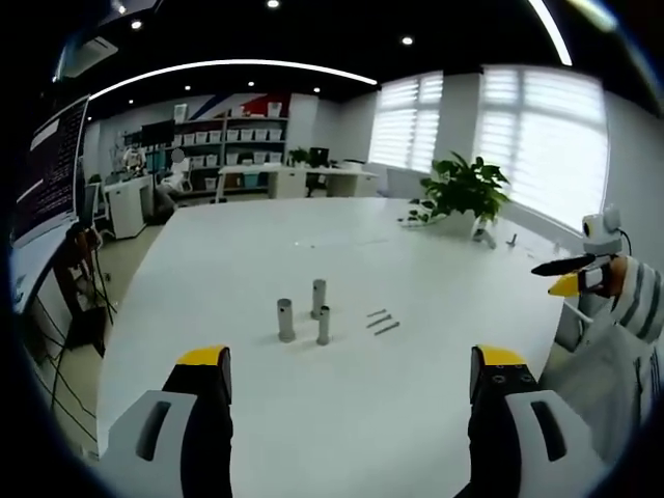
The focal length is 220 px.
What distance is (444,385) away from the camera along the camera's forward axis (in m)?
0.236

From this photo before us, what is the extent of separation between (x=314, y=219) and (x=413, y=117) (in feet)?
10.816

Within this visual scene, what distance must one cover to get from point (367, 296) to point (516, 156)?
2554 millimetres

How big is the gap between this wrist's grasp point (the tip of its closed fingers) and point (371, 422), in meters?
0.149

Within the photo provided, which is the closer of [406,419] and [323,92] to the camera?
[406,419]

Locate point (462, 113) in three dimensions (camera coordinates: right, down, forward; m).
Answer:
(1.516, -1.848, 2.169)

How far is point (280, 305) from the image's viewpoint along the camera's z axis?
263 mm

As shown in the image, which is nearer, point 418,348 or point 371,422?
point 371,422

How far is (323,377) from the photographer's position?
0.241 m

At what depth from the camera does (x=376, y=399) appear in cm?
21.7

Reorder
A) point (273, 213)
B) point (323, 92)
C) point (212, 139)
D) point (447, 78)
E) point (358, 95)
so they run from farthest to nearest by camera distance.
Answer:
point (323, 92) > point (358, 95) > point (212, 139) > point (447, 78) > point (273, 213)

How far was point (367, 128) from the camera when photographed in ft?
13.517

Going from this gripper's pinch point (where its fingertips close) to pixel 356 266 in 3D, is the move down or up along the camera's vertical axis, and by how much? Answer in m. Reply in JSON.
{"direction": "up", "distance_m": 0.030}

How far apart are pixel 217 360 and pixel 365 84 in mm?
5393

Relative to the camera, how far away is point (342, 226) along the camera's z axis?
0.768 metres

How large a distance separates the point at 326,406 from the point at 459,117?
10.544 feet

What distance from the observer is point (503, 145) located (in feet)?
6.030

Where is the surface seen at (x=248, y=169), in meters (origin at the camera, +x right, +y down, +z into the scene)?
(-1.376, -1.173, 2.684)

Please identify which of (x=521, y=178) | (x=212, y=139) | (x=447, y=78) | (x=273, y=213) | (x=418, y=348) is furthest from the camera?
(x=212, y=139)

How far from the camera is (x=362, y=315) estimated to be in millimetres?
359

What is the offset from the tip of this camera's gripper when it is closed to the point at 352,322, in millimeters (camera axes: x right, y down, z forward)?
(5, 52, 227)

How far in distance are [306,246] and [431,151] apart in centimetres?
306.5

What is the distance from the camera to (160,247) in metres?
0.459

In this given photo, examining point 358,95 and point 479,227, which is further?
point 358,95

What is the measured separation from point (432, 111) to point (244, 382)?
368.6cm

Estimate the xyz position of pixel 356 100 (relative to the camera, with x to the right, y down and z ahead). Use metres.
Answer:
(0.219, -3.671, 4.318)

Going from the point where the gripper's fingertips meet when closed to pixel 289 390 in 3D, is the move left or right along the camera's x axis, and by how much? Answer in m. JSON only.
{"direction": "left", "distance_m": 0.071}
